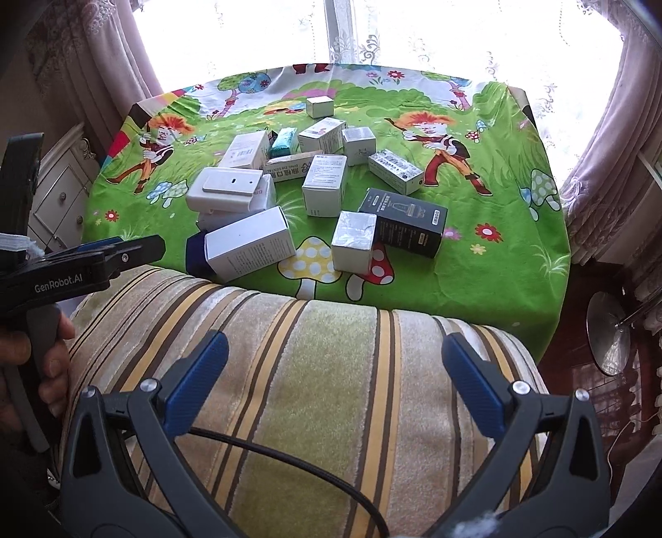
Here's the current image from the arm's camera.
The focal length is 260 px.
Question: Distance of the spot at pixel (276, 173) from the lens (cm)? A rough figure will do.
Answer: 32 cm

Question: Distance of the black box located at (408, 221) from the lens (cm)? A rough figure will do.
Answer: 23 cm

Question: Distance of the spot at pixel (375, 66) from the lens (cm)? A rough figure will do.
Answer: 54 cm

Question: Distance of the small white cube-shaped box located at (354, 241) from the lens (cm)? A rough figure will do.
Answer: 21 cm

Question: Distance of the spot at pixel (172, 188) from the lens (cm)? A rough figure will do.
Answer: 36 cm

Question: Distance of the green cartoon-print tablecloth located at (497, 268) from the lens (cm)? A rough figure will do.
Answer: 23 cm

